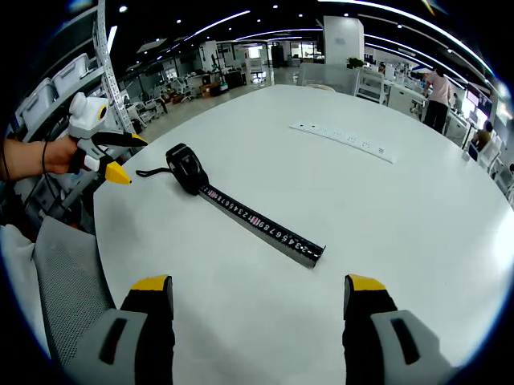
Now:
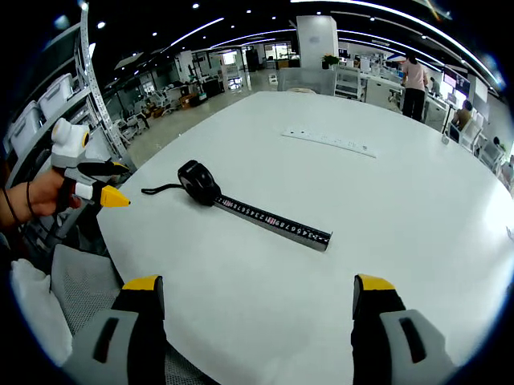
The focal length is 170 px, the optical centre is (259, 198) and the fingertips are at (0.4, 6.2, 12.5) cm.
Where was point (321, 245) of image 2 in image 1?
[309, 261]
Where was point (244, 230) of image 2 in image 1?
[224, 227]
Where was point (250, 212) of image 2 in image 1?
[233, 208]
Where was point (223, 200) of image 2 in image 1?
[209, 191]
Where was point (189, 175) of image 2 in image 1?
[174, 158]
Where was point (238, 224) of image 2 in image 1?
[219, 220]
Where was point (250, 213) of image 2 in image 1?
[233, 209]
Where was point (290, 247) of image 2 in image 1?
[273, 255]
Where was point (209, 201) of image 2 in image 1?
[194, 190]
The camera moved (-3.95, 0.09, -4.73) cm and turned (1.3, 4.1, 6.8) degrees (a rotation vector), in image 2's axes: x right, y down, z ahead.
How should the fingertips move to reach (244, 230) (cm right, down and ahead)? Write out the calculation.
Same point in image 1: (224, 227)
Lens distortion: small
With the camera's turn undone = (224, 227) rotated by (-1.3, -4.1, -6.8) degrees = (215, 236)
Parallax in x = 215 − 244 = -29 px
Pixels from centre = 215 − 259 = -44 px
Depth = (focal length × move right − pixels from centre × move ahead) / parallax = (170 × (-3.95) − (-44) × (-4.73)) / (-29) = (-671.5 − 208.12) / (-29) = -879.62 / (-29) = 30.3 cm
Right of the camera ≈ -2.8 cm
Down from the camera ≈ 5.8 cm
Offset = (right, down, depth) − fingertips = (-2.8, 5.8, 30.3) − (0.4, 6.2, 12.5) = (-3.2, -0.4, 17.8) cm
Between the fingers? no
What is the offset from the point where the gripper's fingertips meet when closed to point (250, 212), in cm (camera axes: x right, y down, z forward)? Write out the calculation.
Same point in image 1: (233, 208)
Lens distortion: small
With the camera's turn undone = (233, 208) rotated by (-1.3, -4.1, -6.8) degrees = (222, 216)
Parallax in x = 222 − 250 = -28 px
Pixels from centre = 222 − 259 = -37 px
Depth = (focal length × move right − pixels from centre × move ahead) / parallax = (170 × (-3.95) − (-37) × (-4.73)) / (-28) = (-671.5 − 175.01) / (-28) = -846.51 / (-28) = 30.2 cm
Right of the camera = (x − centre x) × depth / focal length = (250 − 259) × 30.2 / 170 = -1.6 cm
Down from the camera = (y − centre y) × depth / focal length = (212 − 198) × 30.2 / 170 = 2.5 cm
Offset = (right, down, depth) − fingertips = (-1.6, 2.5, 30.2) − (0.4, 6.2, 12.5) = (-2.0, -3.7, 17.7) cm
Between the fingers? no
